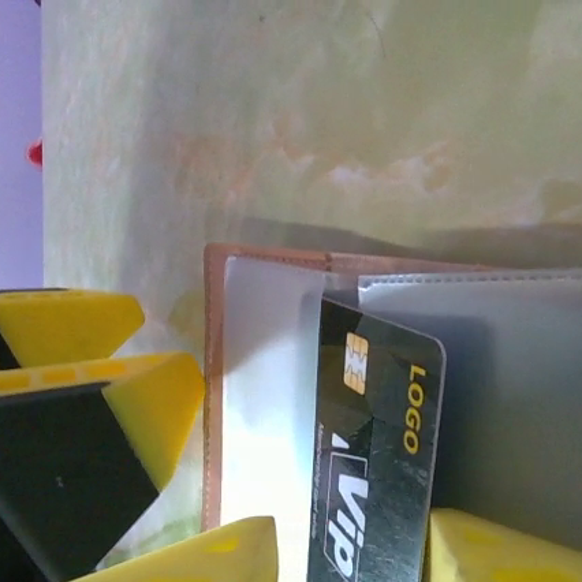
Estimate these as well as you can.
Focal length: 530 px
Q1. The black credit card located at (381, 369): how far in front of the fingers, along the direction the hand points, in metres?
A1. 0.023 metres.

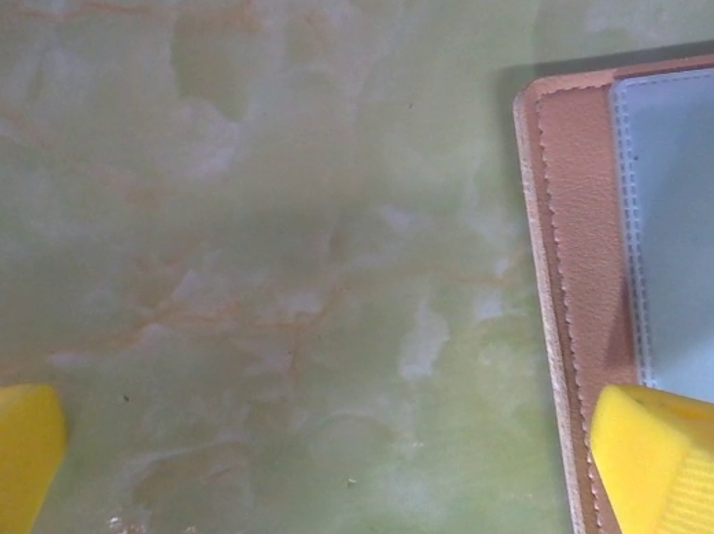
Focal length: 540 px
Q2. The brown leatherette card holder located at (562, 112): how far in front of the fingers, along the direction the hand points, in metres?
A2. 0.032 metres.

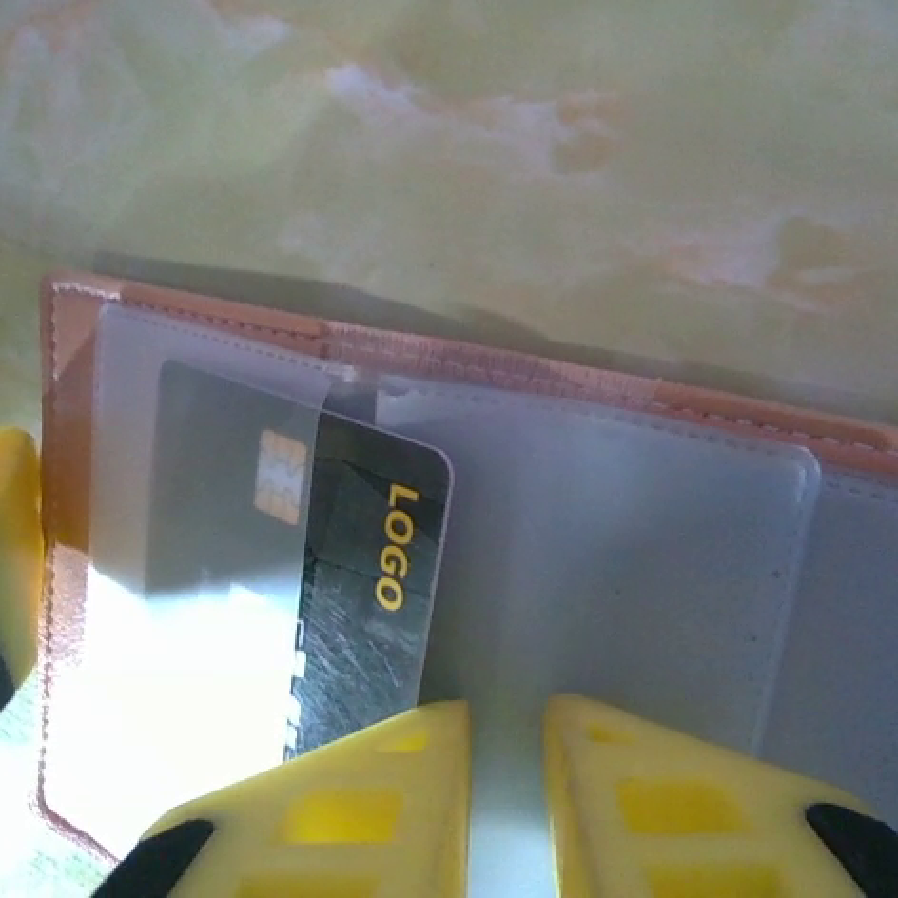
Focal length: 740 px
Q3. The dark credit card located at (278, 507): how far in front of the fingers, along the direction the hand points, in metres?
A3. 0.026 metres.

